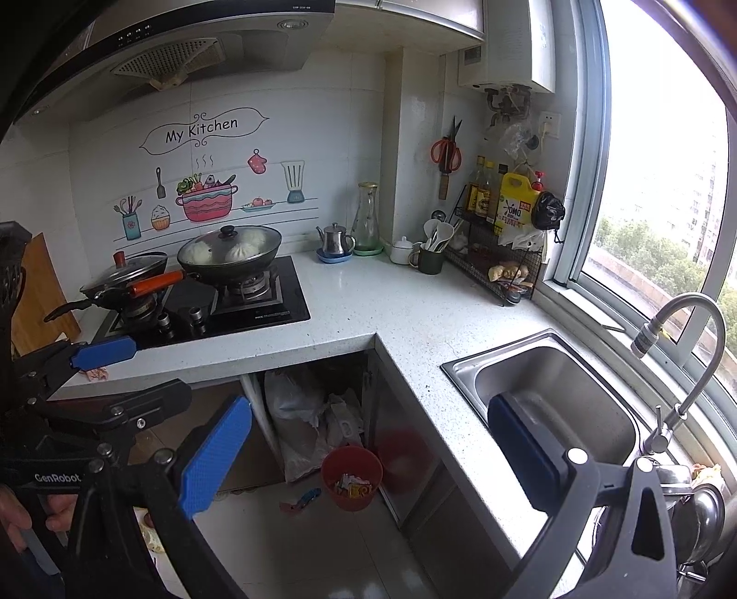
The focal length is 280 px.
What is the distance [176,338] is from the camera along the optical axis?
1.912ft

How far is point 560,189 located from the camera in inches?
24.22

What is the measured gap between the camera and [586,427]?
53.4 cm

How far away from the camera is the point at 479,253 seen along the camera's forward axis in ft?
3.028

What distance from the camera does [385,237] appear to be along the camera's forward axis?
104.7 centimetres

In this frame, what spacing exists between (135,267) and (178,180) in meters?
0.403

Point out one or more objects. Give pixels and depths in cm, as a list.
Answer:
- red trash bin (352,477): 95.9 cm

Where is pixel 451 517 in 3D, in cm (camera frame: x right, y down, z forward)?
(16.9, 42.3, 45.9)

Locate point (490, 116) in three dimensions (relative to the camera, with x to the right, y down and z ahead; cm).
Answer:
(41.8, -69.1, 73.8)

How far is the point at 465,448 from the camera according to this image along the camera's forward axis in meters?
0.403

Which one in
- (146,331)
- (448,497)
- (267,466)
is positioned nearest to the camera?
(448,497)

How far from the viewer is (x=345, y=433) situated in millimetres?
1004

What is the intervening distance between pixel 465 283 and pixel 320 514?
1.029 m

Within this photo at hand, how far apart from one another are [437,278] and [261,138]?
77.0 cm

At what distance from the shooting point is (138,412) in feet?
0.287

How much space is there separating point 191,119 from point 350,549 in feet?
5.353

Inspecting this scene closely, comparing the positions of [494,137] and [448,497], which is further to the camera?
[494,137]

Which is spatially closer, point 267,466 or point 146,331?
point 146,331
